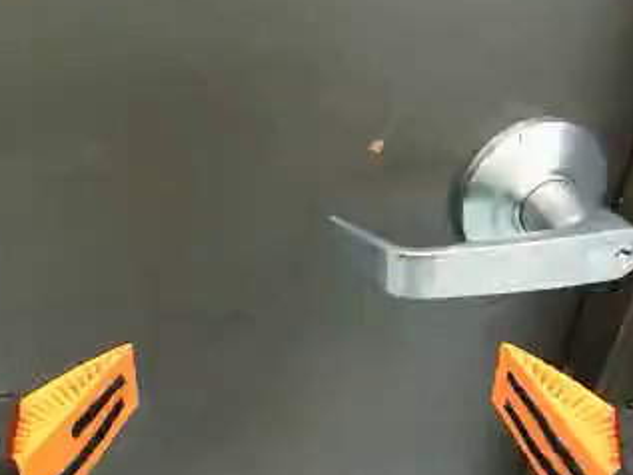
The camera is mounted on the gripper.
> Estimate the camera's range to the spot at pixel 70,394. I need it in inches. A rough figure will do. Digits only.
6
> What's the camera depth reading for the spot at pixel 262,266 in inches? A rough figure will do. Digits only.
10
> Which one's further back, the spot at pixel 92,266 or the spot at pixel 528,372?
spot at pixel 92,266
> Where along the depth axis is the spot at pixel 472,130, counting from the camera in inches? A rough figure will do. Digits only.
10
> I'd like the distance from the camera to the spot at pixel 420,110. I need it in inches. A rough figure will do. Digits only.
10
